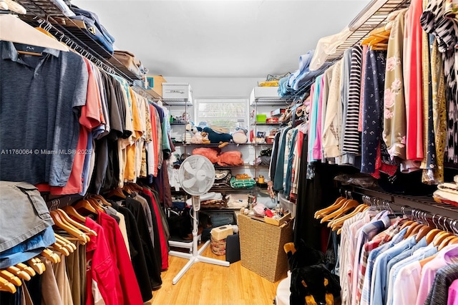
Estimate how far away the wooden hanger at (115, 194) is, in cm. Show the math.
Edge pixels: (107, 194), (126, 195)
Physical size ≈ 16.0 cm
Size in the image = √((126 - 107)² + (195 - 194)²) = 19 px
Focal length ≈ 220 px
Distance from the camera = focal length × physical size / size in the image = 220 × 16.0 / 19 = 185.3 cm
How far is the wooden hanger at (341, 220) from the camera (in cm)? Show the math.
Edge pixels: (330, 228), (368, 206)
Physical size ≈ 27.2 cm
Size in the image = √((368 - 330)² + (228 - 206)²) = 44 px
Distance from the camera = focal length × physical size / size in the image = 220 × 27.2 / 44 = 136.0 cm
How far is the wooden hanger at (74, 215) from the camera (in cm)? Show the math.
Edge pixels: (65, 206), (84, 223)
Physical size ≈ 15.4 cm
Size in the image = √((84 - 65)² + (223 - 206)²) = 25 px
Distance from the camera = focal length × physical size / size in the image = 220 × 15.4 / 25 = 135.5 cm
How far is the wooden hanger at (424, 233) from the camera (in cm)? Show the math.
Edge pixels: (416, 240), (430, 226)
Physical size ≈ 8.5 cm
Size in the image = √((430 - 416)² + (240 - 226)²) = 20 px
Distance from the camera = focal length × physical size / size in the image = 220 × 8.5 / 20 = 93.5 cm
